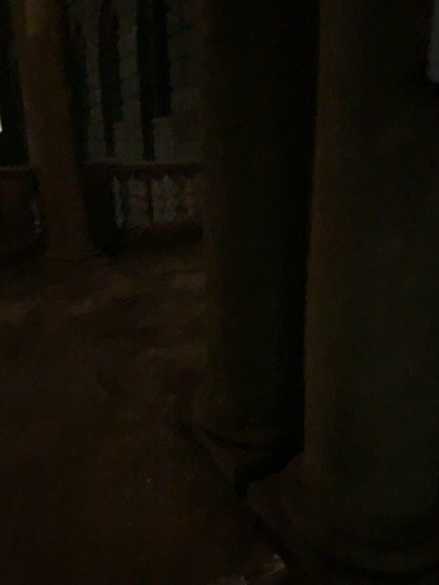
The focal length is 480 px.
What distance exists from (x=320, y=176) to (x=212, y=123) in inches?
24.0

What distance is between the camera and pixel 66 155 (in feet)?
15.6

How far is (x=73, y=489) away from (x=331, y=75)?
1709 mm

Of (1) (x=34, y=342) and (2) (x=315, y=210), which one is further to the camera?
(1) (x=34, y=342)

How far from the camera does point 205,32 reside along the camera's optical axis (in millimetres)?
1627

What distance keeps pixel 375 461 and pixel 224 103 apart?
1217mm

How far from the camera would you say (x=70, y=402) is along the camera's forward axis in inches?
99.5

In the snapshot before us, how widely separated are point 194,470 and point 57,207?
3.57m

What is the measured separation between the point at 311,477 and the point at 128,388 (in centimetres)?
141

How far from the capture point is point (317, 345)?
1343mm

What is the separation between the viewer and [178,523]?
1723 millimetres

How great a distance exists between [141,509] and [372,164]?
1442 millimetres

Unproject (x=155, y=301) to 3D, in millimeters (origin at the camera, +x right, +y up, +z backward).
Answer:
(-533, -132, -4090)

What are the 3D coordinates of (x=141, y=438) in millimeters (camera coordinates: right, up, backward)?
(-348, -693, -2197)

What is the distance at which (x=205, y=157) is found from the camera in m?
1.76

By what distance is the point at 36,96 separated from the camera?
4.51m

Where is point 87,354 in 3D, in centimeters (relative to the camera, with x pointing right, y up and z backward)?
(-85, -44, -312)

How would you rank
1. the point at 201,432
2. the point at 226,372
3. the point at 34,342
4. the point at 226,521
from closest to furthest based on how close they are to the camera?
the point at 226,521 → the point at 226,372 → the point at 201,432 → the point at 34,342

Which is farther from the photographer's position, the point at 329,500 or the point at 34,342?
the point at 34,342

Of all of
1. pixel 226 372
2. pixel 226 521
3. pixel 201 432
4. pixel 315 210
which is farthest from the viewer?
pixel 201 432

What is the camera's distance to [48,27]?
4414mm

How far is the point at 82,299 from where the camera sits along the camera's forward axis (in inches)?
166
